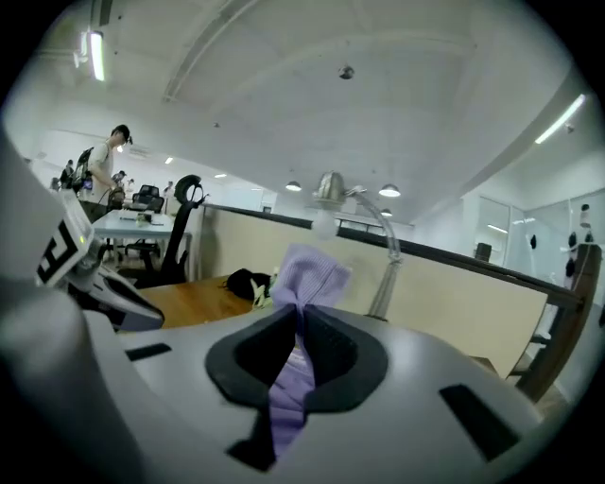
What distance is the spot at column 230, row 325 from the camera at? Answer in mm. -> Its depth is about 69 mm.
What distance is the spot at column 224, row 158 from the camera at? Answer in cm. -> It's about 369.9 cm away.
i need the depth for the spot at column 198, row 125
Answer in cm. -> About 242.2 cm.
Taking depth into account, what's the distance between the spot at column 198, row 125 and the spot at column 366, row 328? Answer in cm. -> The distance is about 432.9 cm.
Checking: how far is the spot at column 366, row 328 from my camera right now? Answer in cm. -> Depth: 7.1 cm.
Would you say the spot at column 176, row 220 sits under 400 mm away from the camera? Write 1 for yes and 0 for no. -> 0
